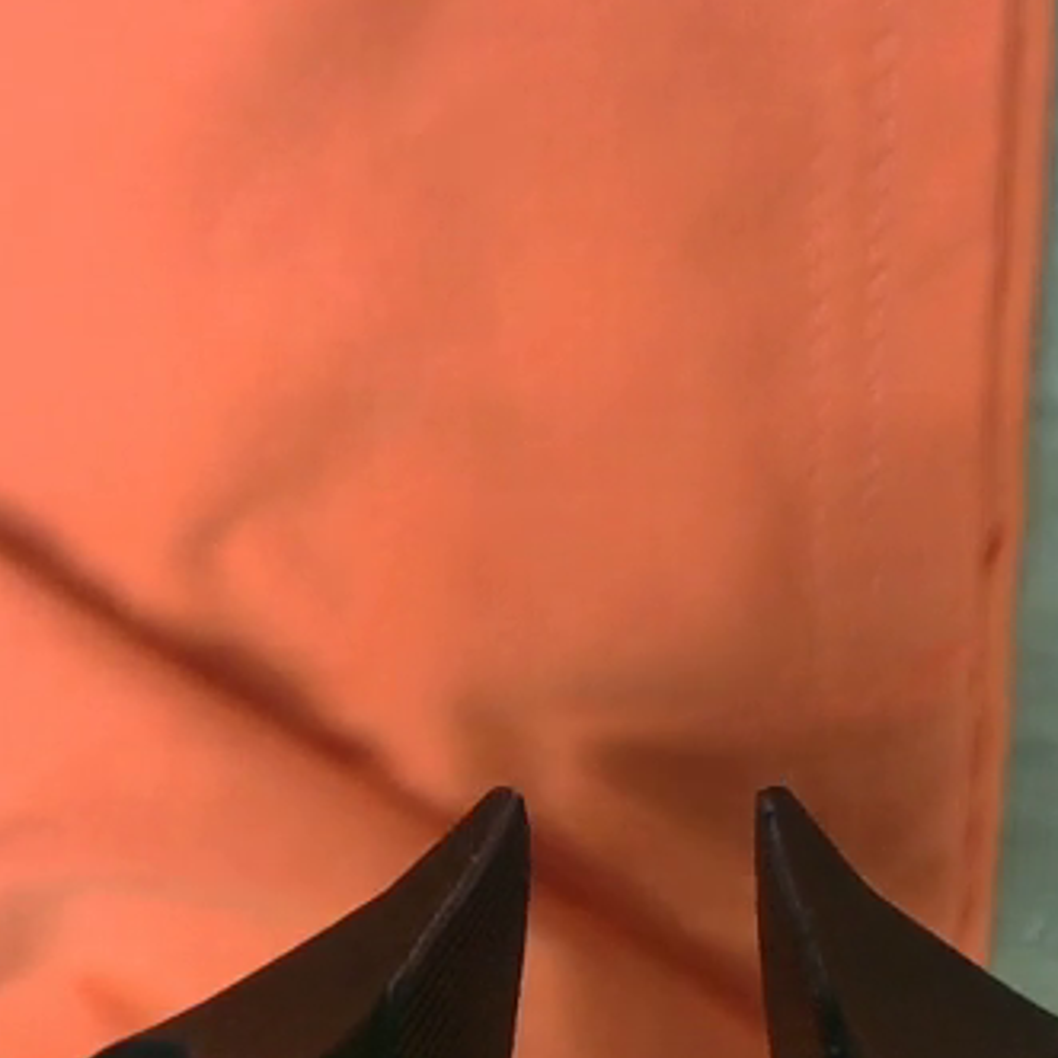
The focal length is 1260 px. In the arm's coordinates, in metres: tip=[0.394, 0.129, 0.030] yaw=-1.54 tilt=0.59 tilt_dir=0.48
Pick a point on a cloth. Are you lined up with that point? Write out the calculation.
Cloth: at (295, 295)
Spot straight below the gripper: (664, 776)
Offset right in the image ≈ -0.045 m
Offset up in the image ≈ 0.059 m
Image right, in the arm's axes = (cos(yaw), sin(yaw)) = (cos(-1.54), sin(-1.54)) = (0.031, -1.000)
Image up, in the arm's axes = (-sin(yaw), cos(yaw)) = (1.000, 0.031)
Move = offset right · image right + offset up · image up = -0.045 · (0.031, -1.000) + 0.059 · (1.000, 0.031) = (0.058, 0.047) m
Target = tip + move = (0.394, 0.129) + (0.058, 0.047) = (0.452, 0.176) m
Distance to move = √(0.058² + 0.047²) = 0.075 m
Lined up (within 0.02 m)? 0.075 ≥ 0.02, so no
